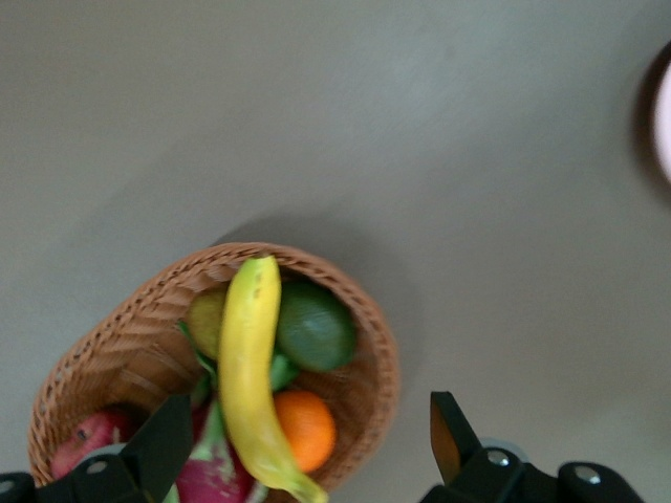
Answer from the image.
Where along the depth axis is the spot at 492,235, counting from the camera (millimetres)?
approximately 392 mm
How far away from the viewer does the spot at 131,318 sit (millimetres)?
approximately 333 mm
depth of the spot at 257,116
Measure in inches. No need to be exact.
approximately 15 in
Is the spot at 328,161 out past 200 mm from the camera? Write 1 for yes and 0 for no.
1
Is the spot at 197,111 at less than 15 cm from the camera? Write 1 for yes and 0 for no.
0
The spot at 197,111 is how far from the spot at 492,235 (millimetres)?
approximately 300 mm
